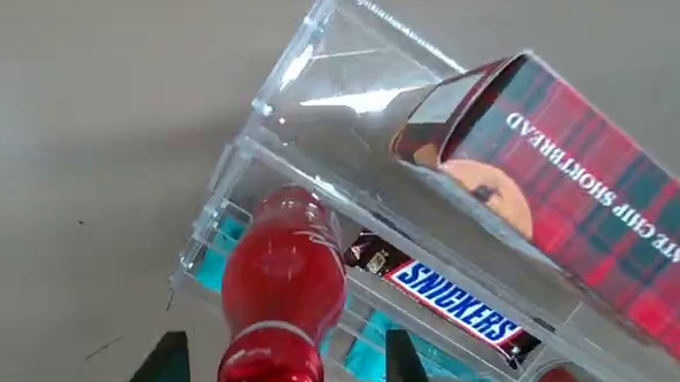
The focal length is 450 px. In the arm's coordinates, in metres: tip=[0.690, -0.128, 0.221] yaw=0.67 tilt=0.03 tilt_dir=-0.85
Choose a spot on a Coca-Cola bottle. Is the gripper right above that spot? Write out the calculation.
Coca-Cola bottle: at (276, 316)
Spot straight below the gripper: (290, 341)
Offset right in the picture ≈ -0.002 m
Offset up in the picture ≈ 0.020 m
Picture right, in the arm's axes = (cos(yaw), sin(yaw)) = (cos(0.67), sin(0.67)) = (0.784, 0.621)
Picture up, in the arm's axes = (-sin(yaw), cos(yaw)) = (-0.621, 0.784)
Move = offset right · picture right + offset up · picture up = -0.002 · (0.784, 0.621) + 0.020 · (-0.621, 0.784) = (-0.014, 0.014) m
New position = tip + move = (0.690, -0.128) + (-0.014, 0.014) = (0.676, -0.114) m
Length of the move = √((-0.014)² + 0.014²) = 0.01980 m
Lined up (within 0.02 m)? 0.01980 < 0.02, so yes
